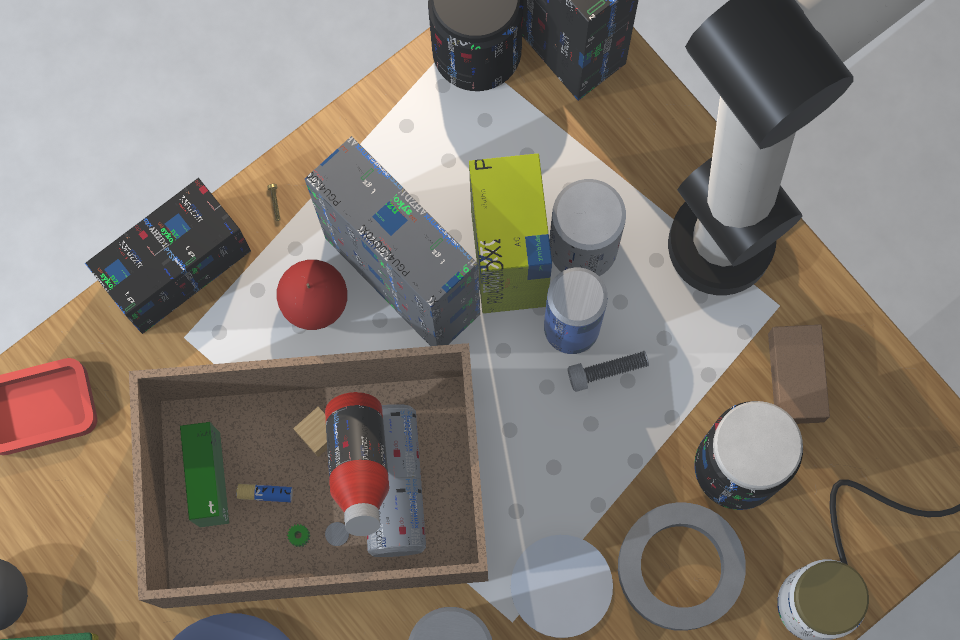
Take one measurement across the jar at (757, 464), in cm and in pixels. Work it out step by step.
Actual span ≈ 8.0 cm
Edges: (715, 422), (781, 488)
Span in pixels = √((781 − 715)² + (488 − 422)²) = 93 px
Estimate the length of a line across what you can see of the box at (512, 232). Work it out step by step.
Actual span ≈ 6.4 cm
Edges: (474, 237), (547, 229)
Span in pixels = √((547 − 474)² + (237 − 229)²) = 73 px
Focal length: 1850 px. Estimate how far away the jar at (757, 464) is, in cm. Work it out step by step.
Depth = focal length × actual span / span in pixels = 1850 × 8.0 / 93 = 159.1 cm
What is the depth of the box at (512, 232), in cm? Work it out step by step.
Depth = focal length × actual span / span in pixels = 1850 × 6.4 / 73 = 162.2 cm
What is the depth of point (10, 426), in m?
1.73
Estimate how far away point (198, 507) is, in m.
1.65
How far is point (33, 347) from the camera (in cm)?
175.0
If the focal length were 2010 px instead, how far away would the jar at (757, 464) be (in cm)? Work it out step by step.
Depth = focal length × actual span / span in pixels = 2010 × 8.0 / 93 = 172.9 cm
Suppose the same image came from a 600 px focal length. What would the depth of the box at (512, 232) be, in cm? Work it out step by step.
Depth = focal length × actual span / span in pixels = 600 × 6.4 / 73 = 52.6 cm
